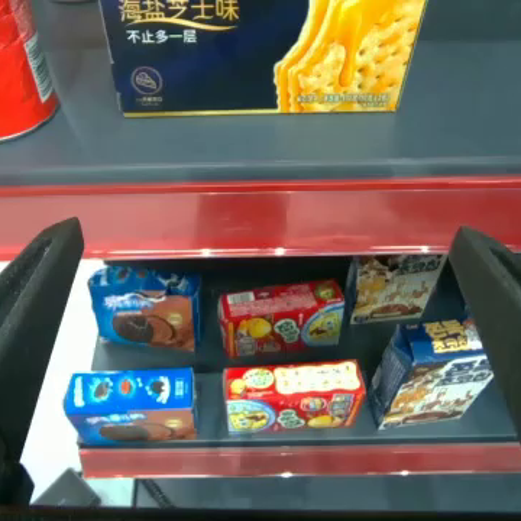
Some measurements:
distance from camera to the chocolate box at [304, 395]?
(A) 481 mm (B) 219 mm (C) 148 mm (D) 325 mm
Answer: A
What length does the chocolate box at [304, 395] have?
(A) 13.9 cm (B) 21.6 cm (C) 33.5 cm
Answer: A
